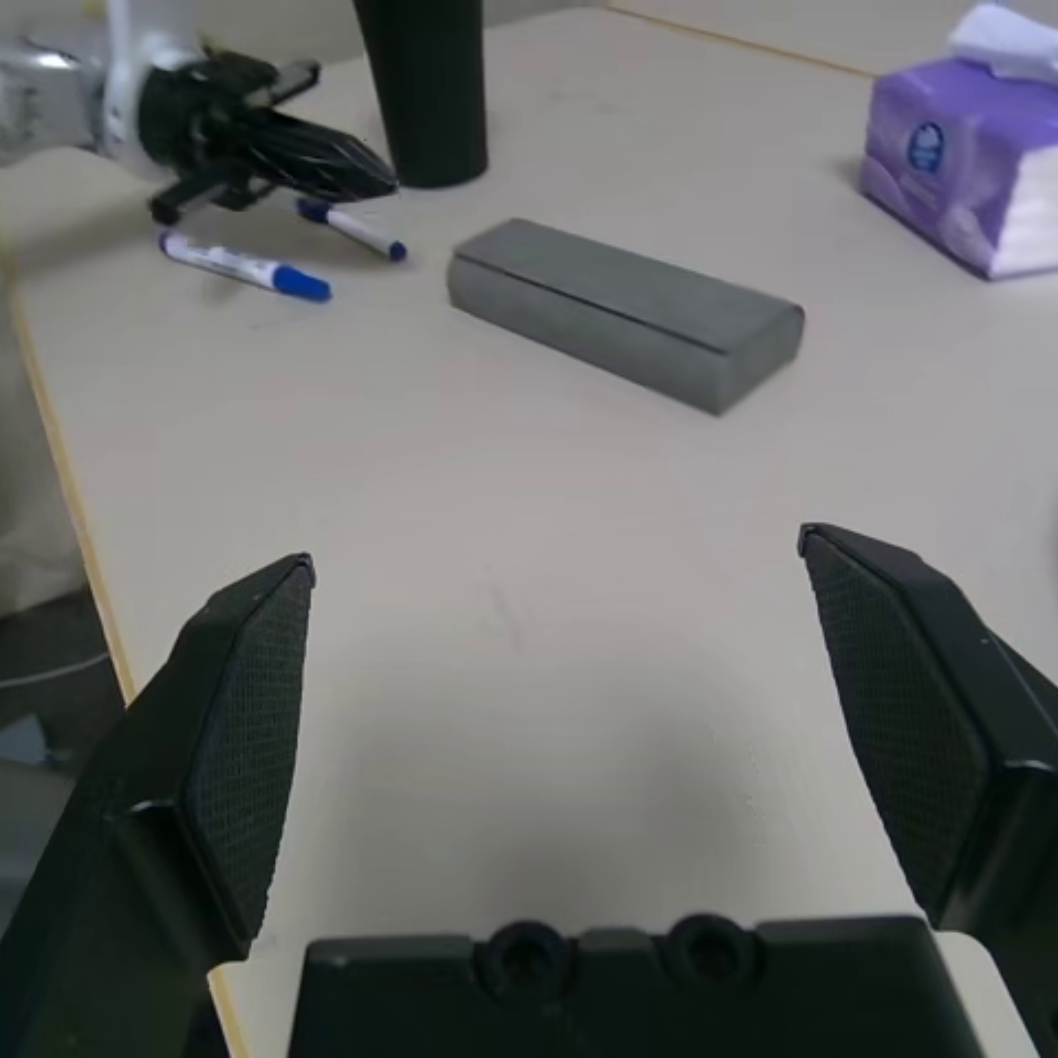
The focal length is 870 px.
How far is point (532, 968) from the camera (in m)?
0.062
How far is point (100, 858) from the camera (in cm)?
7.5
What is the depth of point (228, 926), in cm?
8.9
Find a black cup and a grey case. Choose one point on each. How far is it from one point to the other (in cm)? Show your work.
Black cup: at (424, 42), depth ≈ 47.8 cm
Grey case: at (697, 340), depth ≈ 33.0 cm
Difference across the image ≈ 23.0 cm
Depth difference = 47.8 − 33.0 = 14.8 cm
Straight-line distance = √(difference across the image² + depth difference²) = √(23.0² + 14.8²) = 27.4 cm
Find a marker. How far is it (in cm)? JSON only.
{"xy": [252, 270], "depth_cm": 45.6}
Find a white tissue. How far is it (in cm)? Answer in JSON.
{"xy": [1021, 49], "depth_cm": 39.7}
